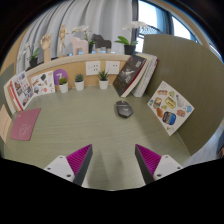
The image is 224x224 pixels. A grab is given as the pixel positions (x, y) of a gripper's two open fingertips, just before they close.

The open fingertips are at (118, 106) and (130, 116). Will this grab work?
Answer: No

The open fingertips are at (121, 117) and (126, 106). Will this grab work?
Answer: No

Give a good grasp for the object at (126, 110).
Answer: [[114, 107], [133, 114]]

